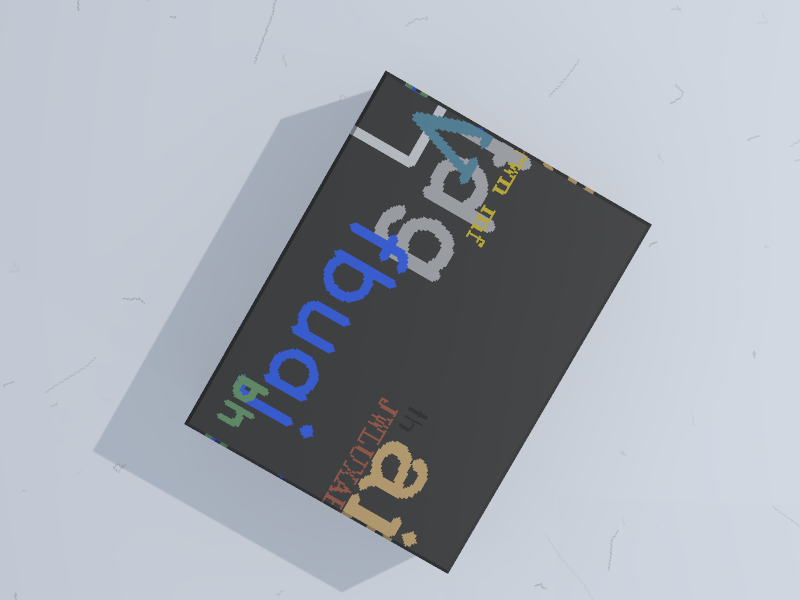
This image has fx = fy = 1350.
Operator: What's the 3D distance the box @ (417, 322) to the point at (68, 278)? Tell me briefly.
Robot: Going straight from the box @ (417, 322) to the point at (68, 278) covers 8.3 centimetres.
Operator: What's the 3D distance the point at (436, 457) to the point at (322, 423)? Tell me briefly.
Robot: Going straight from the point at (436, 457) to the point at (322, 423) covers 2.4 centimetres.
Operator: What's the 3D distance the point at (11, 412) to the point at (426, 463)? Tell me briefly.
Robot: Going straight from the point at (11, 412) to the point at (426, 463) covers 9.7 centimetres.
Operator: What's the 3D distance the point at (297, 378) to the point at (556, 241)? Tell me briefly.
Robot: Going straight from the point at (297, 378) to the point at (556, 241) covers 5.9 centimetres.
